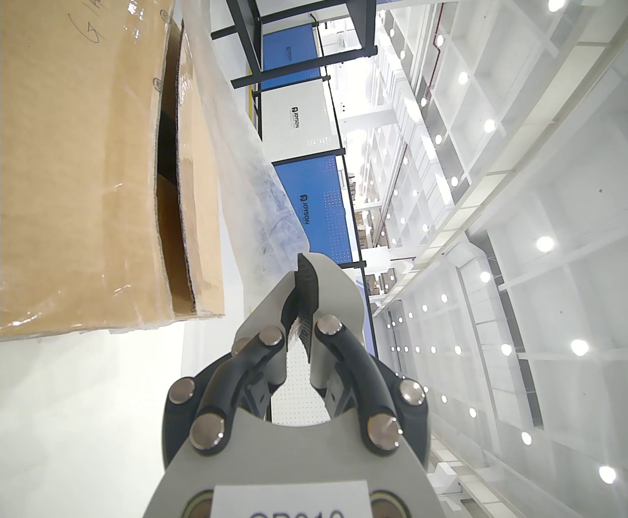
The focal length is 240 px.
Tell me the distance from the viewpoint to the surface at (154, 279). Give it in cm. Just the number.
13.3

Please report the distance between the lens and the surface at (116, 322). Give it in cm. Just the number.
11.4

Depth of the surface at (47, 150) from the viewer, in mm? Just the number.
91

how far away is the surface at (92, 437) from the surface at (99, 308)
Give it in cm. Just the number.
25.6

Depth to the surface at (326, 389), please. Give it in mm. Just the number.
88

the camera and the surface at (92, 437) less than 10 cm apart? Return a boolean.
false

